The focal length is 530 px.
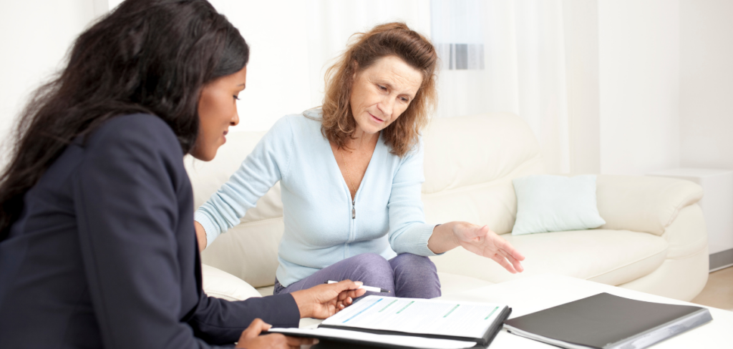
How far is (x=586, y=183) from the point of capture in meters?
2.35

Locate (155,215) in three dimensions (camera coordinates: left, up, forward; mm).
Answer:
(225, -44, 569)

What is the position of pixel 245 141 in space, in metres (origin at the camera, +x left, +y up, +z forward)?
(0.41, 0.11, 1.81)

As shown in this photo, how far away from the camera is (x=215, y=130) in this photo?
759mm

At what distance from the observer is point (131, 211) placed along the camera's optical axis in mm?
550

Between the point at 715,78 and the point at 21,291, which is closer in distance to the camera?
the point at 21,291

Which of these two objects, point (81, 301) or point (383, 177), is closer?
point (81, 301)

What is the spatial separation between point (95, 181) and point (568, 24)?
3.50 metres

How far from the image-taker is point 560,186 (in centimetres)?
235

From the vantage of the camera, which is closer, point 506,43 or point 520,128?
point 520,128

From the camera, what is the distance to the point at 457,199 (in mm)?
2307

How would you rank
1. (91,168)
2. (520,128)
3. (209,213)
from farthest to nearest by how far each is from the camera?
1. (520,128)
2. (209,213)
3. (91,168)

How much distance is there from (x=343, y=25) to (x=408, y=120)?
116 cm

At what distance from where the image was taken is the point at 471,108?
10.5ft

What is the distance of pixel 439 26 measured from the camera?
9.84ft

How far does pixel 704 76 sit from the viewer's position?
3445 mm

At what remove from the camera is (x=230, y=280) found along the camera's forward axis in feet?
4.05

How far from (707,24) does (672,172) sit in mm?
1006

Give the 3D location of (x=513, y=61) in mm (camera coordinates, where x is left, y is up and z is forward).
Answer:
(-897, 692, 3250)

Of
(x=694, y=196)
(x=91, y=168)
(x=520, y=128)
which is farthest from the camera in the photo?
(x=520, y=128)

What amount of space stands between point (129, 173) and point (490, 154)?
2115 millimetres

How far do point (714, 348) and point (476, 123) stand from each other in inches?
72.8

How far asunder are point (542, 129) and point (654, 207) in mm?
1370
